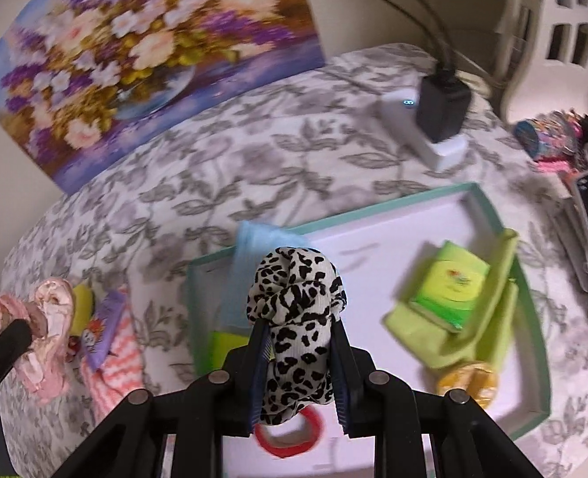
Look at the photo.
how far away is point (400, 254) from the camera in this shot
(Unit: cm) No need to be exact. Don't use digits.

twenty-three centimetres

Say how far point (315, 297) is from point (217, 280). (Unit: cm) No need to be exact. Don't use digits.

seventeen centimetres

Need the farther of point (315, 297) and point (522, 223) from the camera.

point (522, 223)

